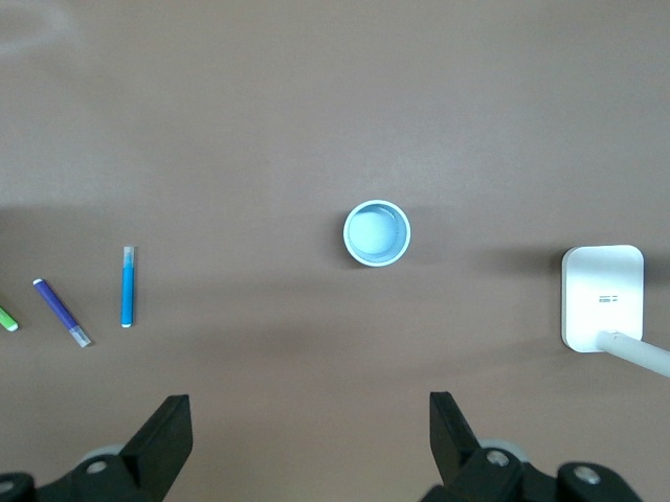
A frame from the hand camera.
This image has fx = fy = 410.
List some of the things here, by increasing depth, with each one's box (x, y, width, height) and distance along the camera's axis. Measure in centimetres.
1. light blue cup: [343, 200, 67, 67]; 62.9 cm
2. white lamp: [562, 245, 108, 133]; 63.5 cm
3. blue marker: [120, 247, 15, 80]; 64.8 cm
4. purple marker: [34, 278, 57, 69]; 64.9 cm
5. green marker: [0, 307, 19, 25]; 65.5 cm

